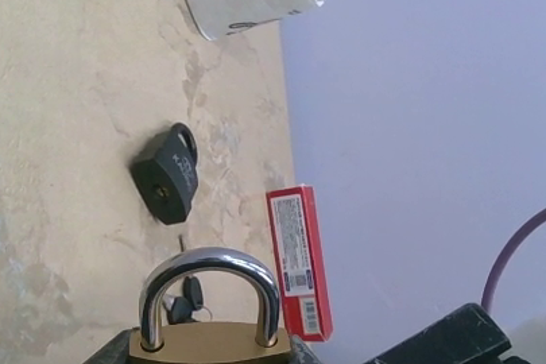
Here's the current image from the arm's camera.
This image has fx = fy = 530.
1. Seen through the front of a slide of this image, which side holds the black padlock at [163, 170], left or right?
left
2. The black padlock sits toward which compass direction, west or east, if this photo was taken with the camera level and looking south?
east
